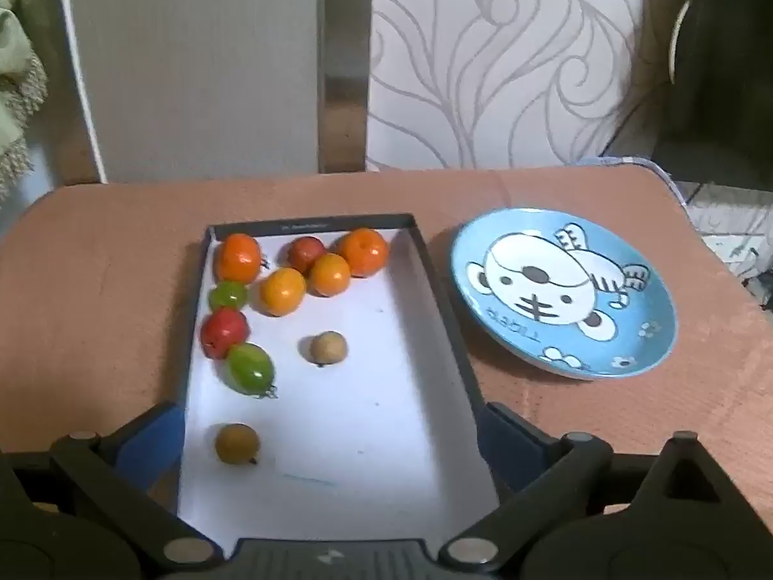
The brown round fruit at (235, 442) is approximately 0.027 metres in width.
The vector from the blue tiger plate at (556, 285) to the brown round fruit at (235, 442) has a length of 0.300 metres.
